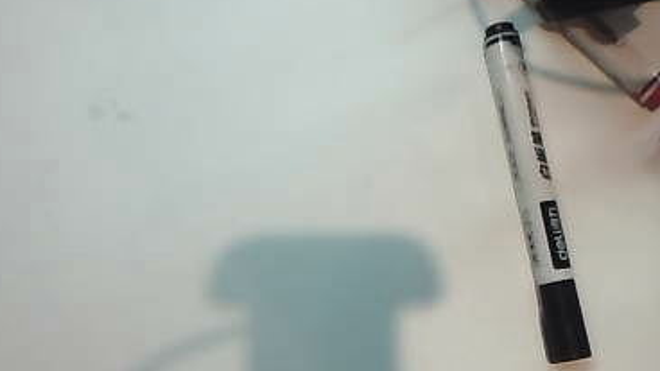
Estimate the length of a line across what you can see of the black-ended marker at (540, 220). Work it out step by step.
True span ≈ 14.2 cm
Edges: (500, 24), (570, 361)
Apparent span = sqrt((570 - 500)^2 + (361 - 24)^2) = 344 px
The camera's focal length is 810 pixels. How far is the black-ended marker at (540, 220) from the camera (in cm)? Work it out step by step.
Depth = focal length * true span / apparent span = 810 * 14.2 / 344 = 33.4 cm
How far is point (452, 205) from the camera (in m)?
0.343
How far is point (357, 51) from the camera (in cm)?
36.0
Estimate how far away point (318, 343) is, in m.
0.329
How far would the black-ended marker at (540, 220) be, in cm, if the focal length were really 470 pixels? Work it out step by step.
Depth = focal length * true span / apparent span = 470 * 14.2 / 344 = 19.4 cm
